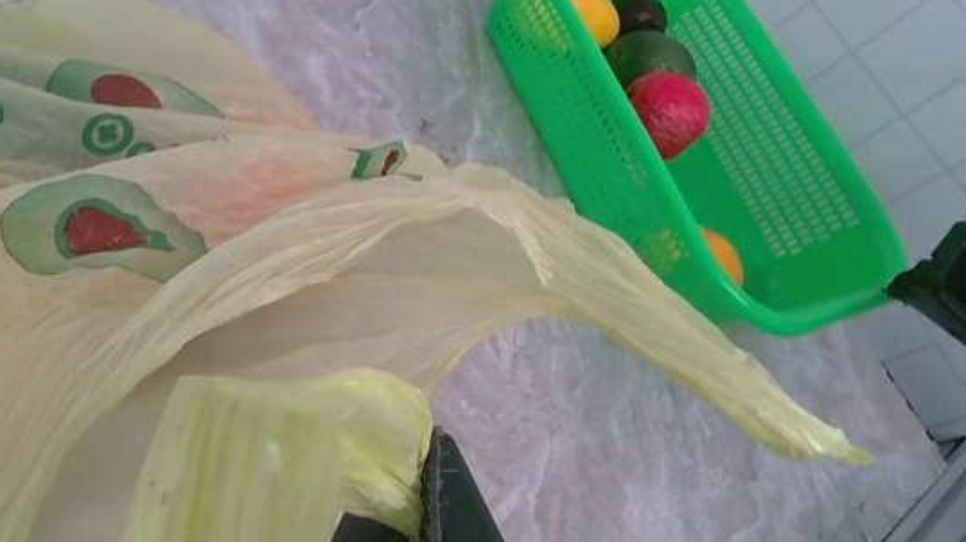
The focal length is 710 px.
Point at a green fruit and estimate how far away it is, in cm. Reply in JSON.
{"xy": [640, 52], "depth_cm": 59.9}
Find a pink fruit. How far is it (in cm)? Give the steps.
Location: (670, 103)
Endpoints: (654, 73), (693, 141)
Apparent size = sqrt((693 - 654)^2 + (141 - 73)^2) = 78 px
Actual size: about 6.4 cm
Depth = focal length * actual size / apparent size = 710 * 6.4 / 78 = 58.3 cm
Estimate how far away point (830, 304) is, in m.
0.46
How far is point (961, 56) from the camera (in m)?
0.62
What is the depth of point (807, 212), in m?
0.58
